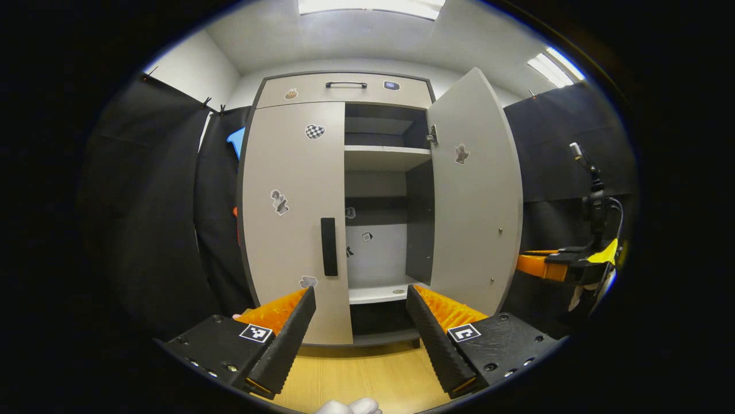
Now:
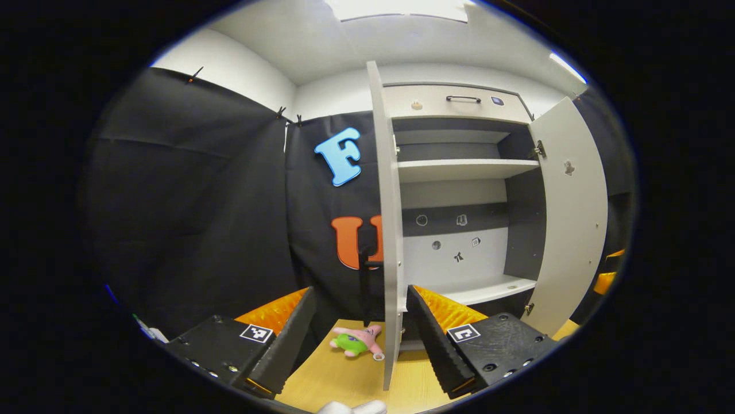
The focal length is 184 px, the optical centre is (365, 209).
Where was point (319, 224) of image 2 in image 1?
[223, 212]
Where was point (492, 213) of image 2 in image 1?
[386, 207]
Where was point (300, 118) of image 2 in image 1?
[223, 108]
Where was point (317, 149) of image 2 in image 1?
[229, 139]
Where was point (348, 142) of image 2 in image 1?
hidden
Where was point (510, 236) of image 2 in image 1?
[409, 233]
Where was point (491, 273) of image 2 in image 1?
[390, 272]
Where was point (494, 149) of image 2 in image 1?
[398, 140]
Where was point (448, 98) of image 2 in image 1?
[327, 84]
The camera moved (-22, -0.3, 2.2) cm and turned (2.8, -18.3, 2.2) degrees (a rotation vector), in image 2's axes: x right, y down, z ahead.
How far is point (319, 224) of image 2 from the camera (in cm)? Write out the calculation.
Match in image 1: (223, 212)
Lens distortion: too large to triangulate
Estimated depth ~ 86.1 cm
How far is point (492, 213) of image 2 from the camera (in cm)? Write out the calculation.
Match in image 1: (386, 207)
Lens distortion: too large to triangulate
Estimated depth ~ 62.3 cm
